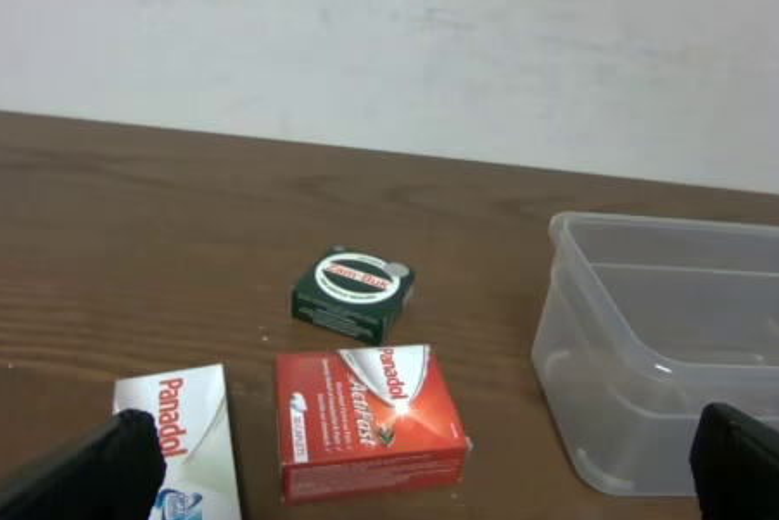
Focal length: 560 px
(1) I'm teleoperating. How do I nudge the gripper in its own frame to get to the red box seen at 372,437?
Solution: left: 0.019 m, down: 0.126 m, forward: 0.123 m
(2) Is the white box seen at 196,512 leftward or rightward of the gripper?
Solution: left
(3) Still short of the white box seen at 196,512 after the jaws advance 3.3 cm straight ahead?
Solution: yes
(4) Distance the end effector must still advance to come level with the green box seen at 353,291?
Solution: 0.238 m
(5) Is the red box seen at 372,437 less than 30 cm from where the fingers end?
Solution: yes
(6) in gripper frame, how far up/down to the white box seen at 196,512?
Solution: down: 0.122 m
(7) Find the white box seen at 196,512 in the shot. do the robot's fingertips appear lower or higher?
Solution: higher
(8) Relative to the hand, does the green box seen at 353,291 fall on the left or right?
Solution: left
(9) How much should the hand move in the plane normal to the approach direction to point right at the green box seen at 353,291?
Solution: left: 0.039 m, down: 0.116 m
